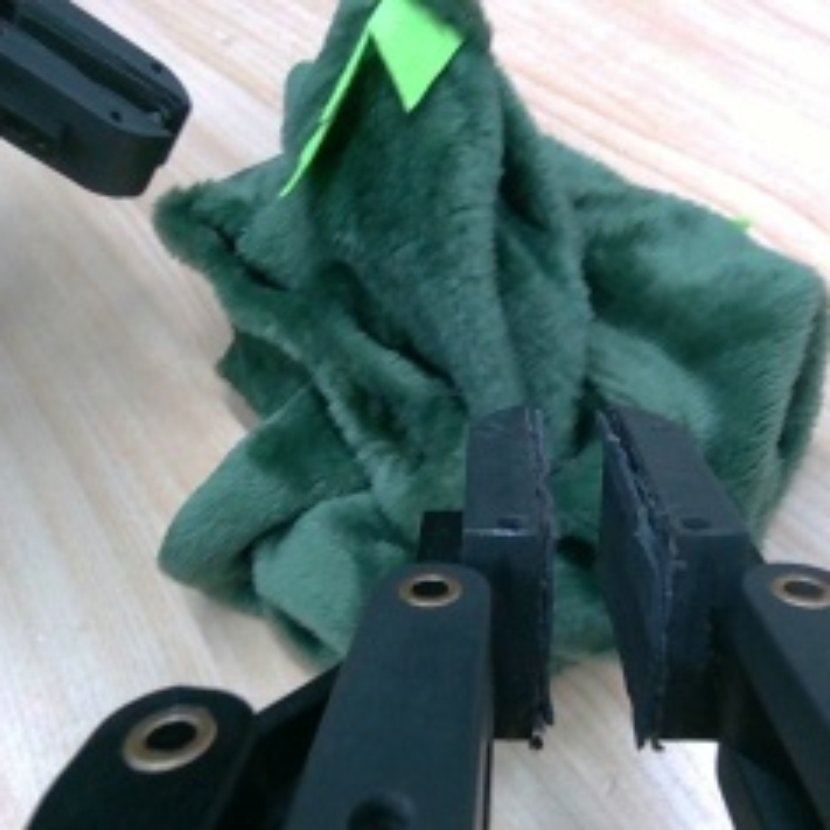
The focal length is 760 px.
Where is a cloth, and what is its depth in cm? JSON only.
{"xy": [464, 281], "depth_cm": 11.9}
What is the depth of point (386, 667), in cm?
5.5
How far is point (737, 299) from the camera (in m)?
0.144
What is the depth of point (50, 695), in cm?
18.2
